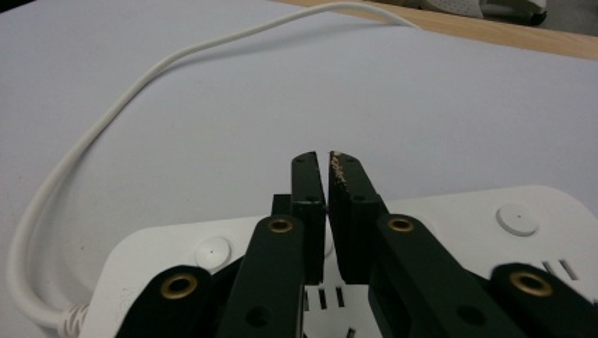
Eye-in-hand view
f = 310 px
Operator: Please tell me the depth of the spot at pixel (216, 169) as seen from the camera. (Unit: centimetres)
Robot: Around 19.5 cm
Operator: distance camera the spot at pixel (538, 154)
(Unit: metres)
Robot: Around 0.184 m
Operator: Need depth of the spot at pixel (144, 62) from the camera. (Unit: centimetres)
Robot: Around 29.8 cm
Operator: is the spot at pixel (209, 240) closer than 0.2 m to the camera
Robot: Yes
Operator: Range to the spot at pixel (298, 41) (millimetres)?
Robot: Around 302 mm
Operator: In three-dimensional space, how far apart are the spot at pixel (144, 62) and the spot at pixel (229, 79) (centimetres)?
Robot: Around 10.1 cm
